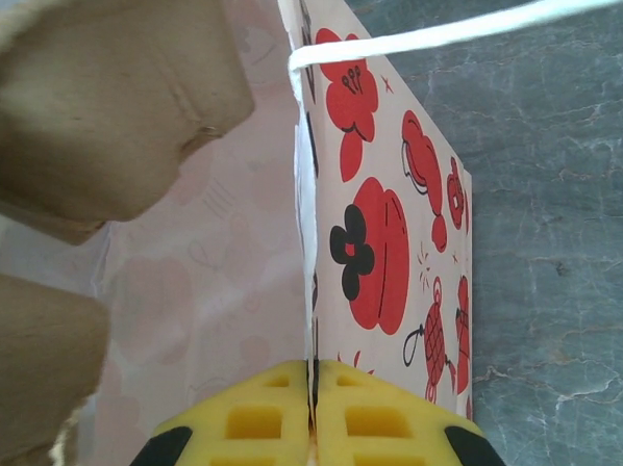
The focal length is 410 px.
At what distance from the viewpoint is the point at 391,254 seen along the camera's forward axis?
151 millimetres

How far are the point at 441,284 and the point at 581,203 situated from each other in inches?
6.63

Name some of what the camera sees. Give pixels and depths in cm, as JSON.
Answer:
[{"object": "paper bag", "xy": [395, 242], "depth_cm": 15.7}]

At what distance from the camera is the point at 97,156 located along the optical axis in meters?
0.09

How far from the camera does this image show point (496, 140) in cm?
33.9

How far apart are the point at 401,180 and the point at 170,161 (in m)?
0.10

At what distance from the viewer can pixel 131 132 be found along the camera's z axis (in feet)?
0.29

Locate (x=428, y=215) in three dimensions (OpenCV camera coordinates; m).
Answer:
(0.058, -0.009, 0.201)

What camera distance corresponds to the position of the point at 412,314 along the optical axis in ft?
0.56

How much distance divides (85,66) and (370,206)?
90 mm

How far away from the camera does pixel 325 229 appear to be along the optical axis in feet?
0.35

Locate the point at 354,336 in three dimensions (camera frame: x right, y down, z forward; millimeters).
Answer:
(13, 30, 120)

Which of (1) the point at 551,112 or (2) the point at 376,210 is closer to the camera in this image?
(2) the point at 376,210

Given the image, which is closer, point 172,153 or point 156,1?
point 156,1

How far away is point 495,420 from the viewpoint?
29.6 cm

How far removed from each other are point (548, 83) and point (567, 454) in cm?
28.1

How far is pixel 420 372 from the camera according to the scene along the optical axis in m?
0.17

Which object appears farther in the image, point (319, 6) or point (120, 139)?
point (319, 6)
